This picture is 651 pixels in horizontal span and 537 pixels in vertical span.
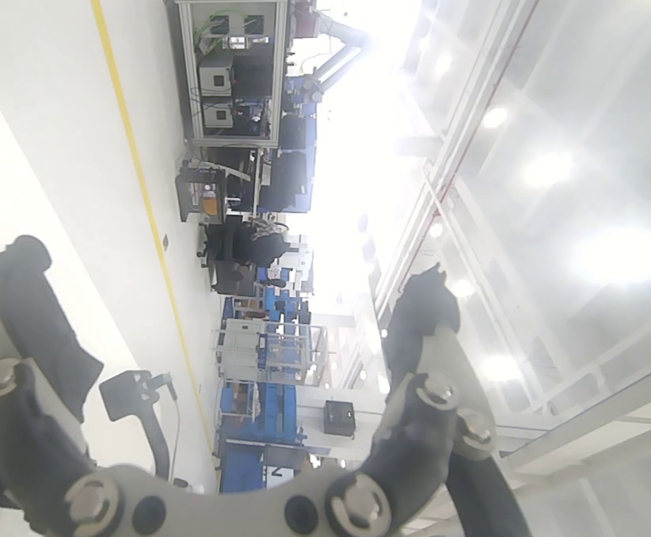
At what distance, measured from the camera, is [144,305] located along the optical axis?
7.709 ft

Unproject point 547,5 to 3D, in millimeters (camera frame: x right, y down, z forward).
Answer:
(2464, -3132, 5001)

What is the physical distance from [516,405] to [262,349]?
335.3 cm

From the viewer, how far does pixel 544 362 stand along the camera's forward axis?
5059mm

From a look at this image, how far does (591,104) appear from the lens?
439.1 centimetres

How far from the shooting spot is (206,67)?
266.9cm

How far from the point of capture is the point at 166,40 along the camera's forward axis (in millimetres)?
2417

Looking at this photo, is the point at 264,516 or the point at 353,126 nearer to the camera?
the point at 264,516

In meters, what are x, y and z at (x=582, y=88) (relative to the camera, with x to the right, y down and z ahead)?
(2.515, -1.887, 4.507)

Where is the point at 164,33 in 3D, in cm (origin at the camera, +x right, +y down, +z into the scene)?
(-118.8, -172.1, 233.8)

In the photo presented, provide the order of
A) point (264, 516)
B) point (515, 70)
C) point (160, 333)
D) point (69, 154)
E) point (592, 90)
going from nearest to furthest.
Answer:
point (264, 516) < point (69, 154) < point (160, 333) < point (592, 90) < point (515, 70)

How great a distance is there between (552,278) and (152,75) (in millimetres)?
4705

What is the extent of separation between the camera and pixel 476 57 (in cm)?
586.2

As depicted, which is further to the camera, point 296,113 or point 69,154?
point 296,113

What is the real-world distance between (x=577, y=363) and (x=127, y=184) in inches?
192.17

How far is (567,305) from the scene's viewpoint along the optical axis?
15.540ft

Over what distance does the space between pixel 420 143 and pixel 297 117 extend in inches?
136.02

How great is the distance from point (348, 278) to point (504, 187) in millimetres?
2842

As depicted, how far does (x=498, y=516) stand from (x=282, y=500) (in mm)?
47

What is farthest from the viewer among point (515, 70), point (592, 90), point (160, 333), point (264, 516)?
point (515, 70)

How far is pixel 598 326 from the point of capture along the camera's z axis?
4498 millimetres

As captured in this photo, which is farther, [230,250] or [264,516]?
[230,250]

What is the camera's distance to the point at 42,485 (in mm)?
57
